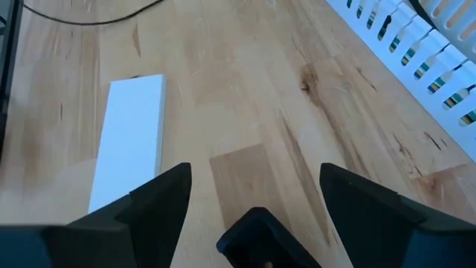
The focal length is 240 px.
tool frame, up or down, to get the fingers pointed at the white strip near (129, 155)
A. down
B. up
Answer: A.
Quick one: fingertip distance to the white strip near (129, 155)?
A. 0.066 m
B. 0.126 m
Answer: B.
